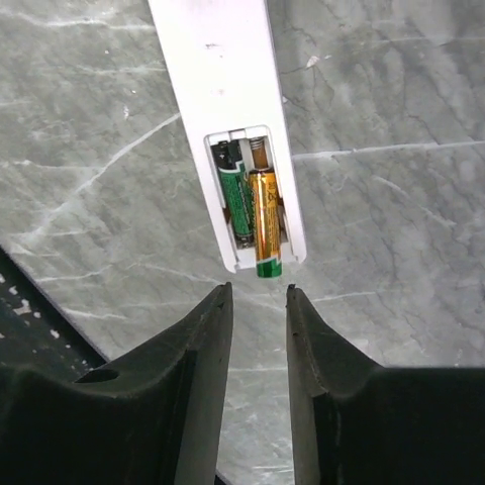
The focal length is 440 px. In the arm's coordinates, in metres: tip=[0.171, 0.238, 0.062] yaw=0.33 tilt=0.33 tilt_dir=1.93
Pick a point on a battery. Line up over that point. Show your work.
Battery: pixel (262, 177)
Going straight down, the gripper lands at: (260, 253)
Gap right in the picture ≈ 0.002 m
Gap up in the picture ≈ 0.029 m
Picture right, in the arm's axes = (cos(yaw), sin(yaw)) = (cos(0.33), sin(0.33)) = (0.946, 0.324)
Picture up, in the arm's axes = (-sin(yaw), cos(yaw)) = (-0.324, 0.946)
Move = gap right × picture right + gap up × picture up = 0.002 × (0.946, 0.324) + 0.029 × (-0.324, 0.946) = (-0.008, 0.028) m
New position = tip + move = (0.171, 0.238) + (-0.008, 0.028) = (0.163, 0.266) m
Distance to move = √((-0.008)² + 0.028²) = 0.029 m
Already lined up (within 0.02 m)? 0.029 ≥ 0.02, so no
